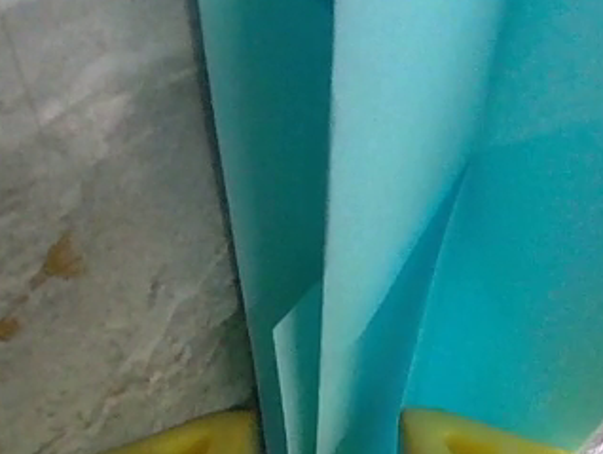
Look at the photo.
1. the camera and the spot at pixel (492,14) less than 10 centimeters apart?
yep
